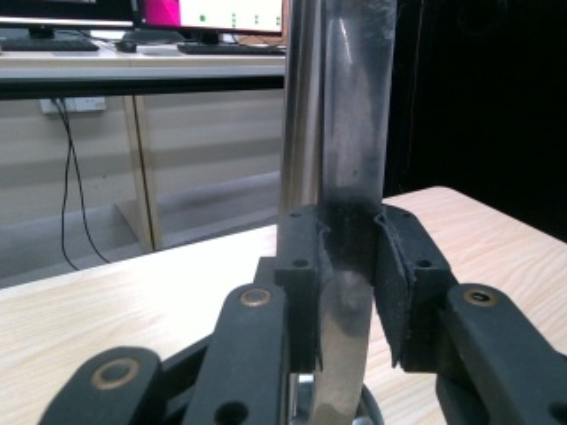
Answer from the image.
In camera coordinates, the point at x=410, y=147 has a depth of 5.3 ft.
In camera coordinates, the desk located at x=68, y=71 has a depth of 3.0 ft.
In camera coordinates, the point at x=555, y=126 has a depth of 3.6 ft.
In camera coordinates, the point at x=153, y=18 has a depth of 4.9 ft.
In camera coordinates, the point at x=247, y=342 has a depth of 0.2 ft.
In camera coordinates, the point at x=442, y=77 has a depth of 4.6 ft.
